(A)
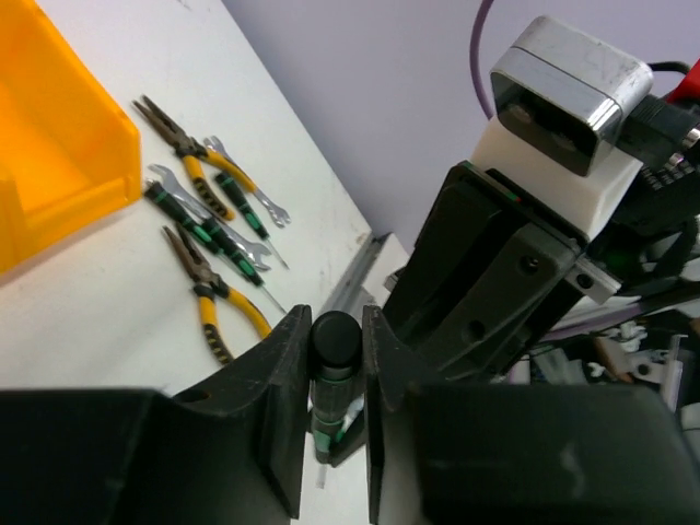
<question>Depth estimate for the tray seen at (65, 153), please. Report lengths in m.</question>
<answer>0.364 m</answer>
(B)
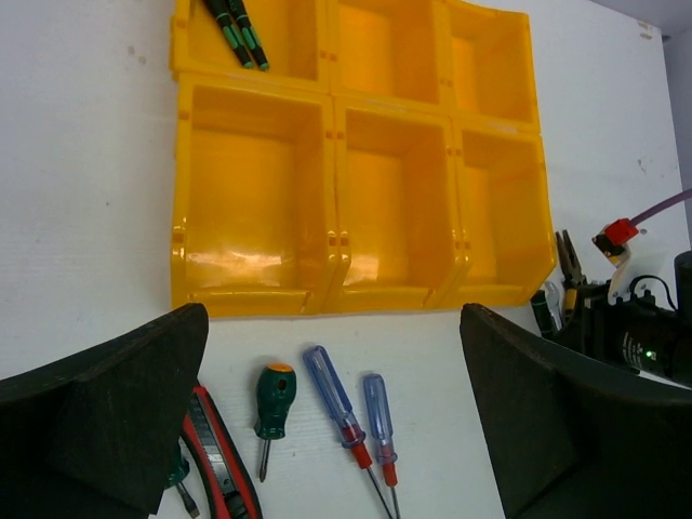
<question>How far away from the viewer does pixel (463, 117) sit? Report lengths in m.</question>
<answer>0.400 m</answer>
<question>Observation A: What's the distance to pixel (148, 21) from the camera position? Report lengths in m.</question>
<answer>0.517 m</answer>
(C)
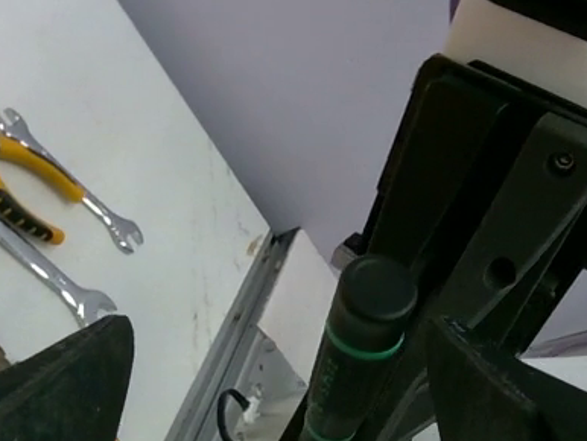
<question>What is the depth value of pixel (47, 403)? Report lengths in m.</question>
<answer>0.100 m</answer>
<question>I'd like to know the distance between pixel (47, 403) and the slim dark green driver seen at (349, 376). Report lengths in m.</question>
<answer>0.072 m</answer>
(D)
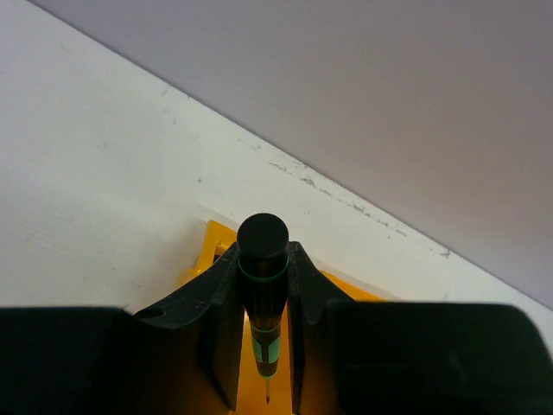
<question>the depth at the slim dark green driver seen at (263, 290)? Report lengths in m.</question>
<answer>0.110 m</answer>
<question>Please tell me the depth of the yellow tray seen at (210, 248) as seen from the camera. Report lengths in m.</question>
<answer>0.264 m</answer>
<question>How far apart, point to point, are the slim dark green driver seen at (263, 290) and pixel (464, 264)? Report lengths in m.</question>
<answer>0.451 m</answer>
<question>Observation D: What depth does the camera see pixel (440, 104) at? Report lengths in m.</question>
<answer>0.246 m</answer>
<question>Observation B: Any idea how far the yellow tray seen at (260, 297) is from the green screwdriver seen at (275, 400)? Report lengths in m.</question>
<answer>0.085 m</answer>
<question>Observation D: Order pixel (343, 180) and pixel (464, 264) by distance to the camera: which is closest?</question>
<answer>pixel (343, 180)</answer>
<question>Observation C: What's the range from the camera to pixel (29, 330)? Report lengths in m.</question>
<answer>0.390 m</answer>
